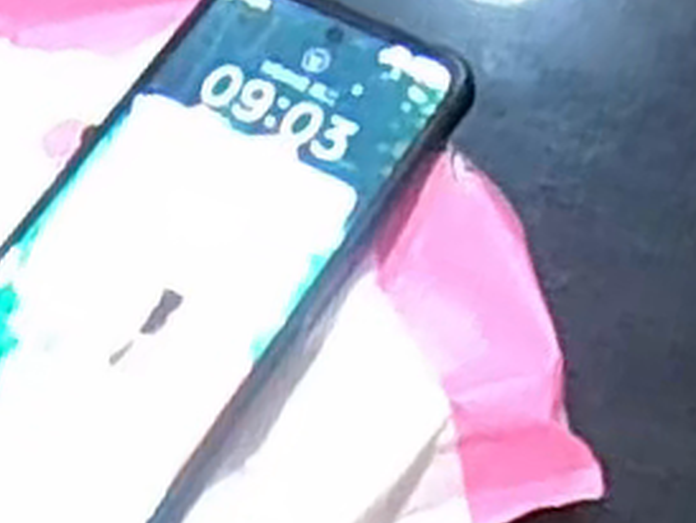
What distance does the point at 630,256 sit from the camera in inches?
16.76

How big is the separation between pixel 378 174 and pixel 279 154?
25mm

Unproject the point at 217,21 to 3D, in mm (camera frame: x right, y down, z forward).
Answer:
(-34, -63, 411)

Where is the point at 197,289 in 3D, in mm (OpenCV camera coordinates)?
(-35, 6, 370)

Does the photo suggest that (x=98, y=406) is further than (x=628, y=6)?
No

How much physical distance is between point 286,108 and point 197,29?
3.8cm

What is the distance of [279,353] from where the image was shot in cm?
36.5

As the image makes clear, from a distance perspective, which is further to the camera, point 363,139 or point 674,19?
point 674,19

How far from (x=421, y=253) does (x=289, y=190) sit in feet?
0.12

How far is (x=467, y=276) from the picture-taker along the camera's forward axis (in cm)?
37.5

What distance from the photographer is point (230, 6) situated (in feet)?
1.35

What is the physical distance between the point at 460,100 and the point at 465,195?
0.080 feet

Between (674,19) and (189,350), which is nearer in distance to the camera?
(189,350)

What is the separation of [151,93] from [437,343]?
0.10 m

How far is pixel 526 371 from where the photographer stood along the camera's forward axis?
0.36 m

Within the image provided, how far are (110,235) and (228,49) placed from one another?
0.06m

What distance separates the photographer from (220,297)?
36.7cm

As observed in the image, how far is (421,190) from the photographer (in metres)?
0.39

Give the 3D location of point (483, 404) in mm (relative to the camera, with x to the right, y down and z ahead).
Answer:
(31, 32, 355)

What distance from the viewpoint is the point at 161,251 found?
37.7cm

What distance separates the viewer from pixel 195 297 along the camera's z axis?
36.9 centimetres
